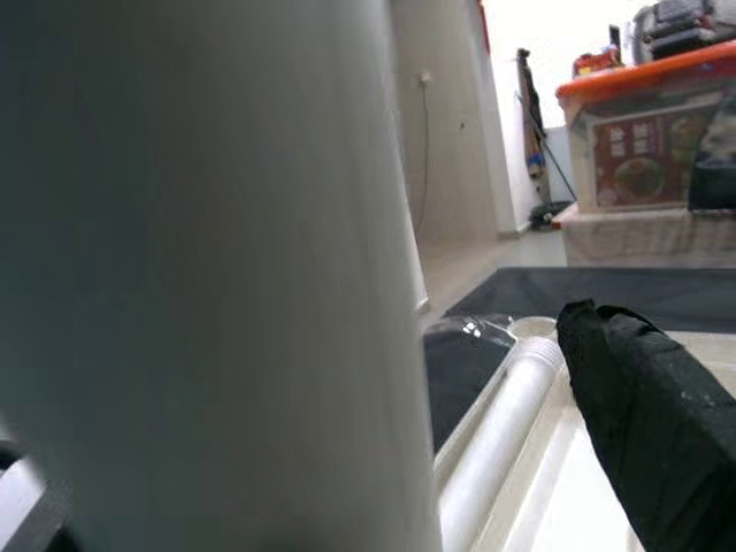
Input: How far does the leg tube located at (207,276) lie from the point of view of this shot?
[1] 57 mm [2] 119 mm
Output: [1] 57 mm
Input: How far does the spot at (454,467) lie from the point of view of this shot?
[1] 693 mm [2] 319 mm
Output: [2] 319 mm
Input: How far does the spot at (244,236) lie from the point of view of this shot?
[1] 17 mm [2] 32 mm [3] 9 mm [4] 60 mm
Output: [4] 60 mm
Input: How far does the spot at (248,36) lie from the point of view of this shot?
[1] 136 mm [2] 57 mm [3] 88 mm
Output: [2] 57 mm
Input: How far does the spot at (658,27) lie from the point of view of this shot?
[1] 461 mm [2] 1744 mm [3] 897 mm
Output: [3] 897 mm
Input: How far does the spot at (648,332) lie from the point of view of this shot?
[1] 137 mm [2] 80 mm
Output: [2] 80 mm
